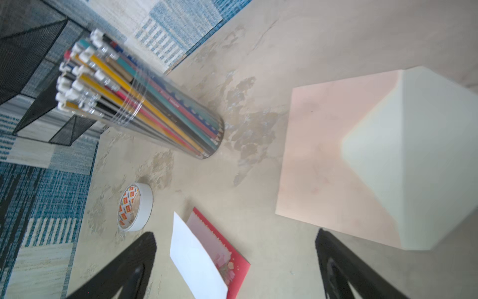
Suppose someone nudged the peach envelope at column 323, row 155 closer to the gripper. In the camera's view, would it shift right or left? left
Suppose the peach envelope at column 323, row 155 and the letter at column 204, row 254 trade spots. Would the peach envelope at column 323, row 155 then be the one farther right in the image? no
